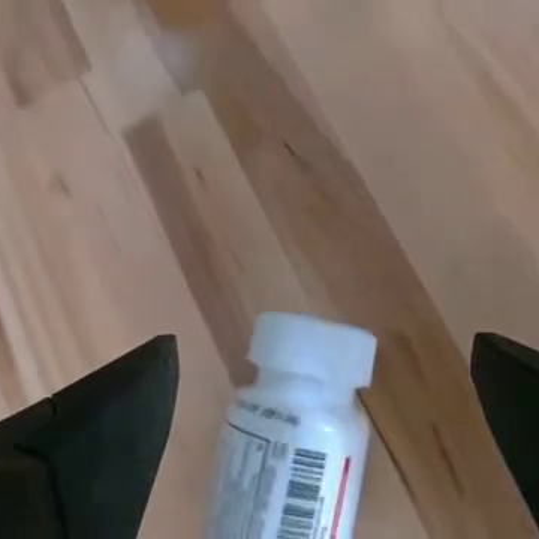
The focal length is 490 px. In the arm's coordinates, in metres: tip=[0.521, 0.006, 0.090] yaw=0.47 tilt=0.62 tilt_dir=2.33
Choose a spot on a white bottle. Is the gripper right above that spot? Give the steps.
White bottle: pixel (300, 427)
Spot straight below the gripper: (349, 360)
Gap right in the picture ~ -0.015 m
Gap up in the picture ~ -0.019 m
Picture right, in the arm's axes = (cos(yaw), sin(yaw)) = (cos(0.47), sin(0.47)) = (0.892, 0.453)
Picture up, in the arm's axes = (-sin(yaw), cos(yaw)) = (-0.453, 0.892)
Move = gap right * picture right + gap up * picture up = -0.015 * (0.892, 0.453) + (-0.019) * (-0.453, 0.892) = (-0.005, -0.024) m
New position = tip + move = (0.521, 0.006) + (-0.005, -0.024) = (0.516, -0.018) m
Distance to move = sqrt((-0.005)**2 + (-0.024)**2) = 0.025 m
Lined up (within 0.02 m)? 0.025 >= 0.02, so no
